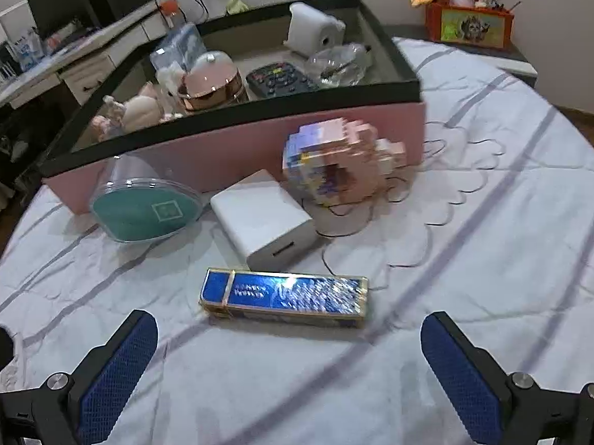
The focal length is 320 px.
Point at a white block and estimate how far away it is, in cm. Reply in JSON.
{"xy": [266, 224], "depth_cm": 15.7}
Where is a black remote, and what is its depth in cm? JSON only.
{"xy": [271, 80], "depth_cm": 24.7}
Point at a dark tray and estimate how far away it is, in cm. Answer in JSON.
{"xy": [257, 32], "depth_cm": 31.7}
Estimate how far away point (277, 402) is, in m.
0.120
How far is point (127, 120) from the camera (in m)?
0.237
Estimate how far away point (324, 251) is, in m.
0.162
